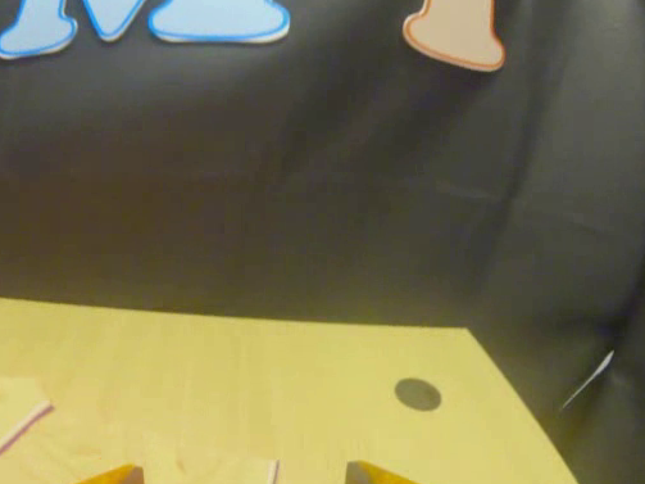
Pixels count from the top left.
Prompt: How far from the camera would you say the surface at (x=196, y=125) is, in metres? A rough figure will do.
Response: ~0.43 m

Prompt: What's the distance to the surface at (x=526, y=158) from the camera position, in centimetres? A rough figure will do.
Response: ~51 cm

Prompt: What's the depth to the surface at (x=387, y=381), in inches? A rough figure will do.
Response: ~17 in

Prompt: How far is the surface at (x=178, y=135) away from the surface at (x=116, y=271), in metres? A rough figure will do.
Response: ~0.21 m

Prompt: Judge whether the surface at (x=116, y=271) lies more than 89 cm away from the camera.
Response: no

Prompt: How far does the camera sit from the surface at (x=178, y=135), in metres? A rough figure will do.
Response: ~0.43 m

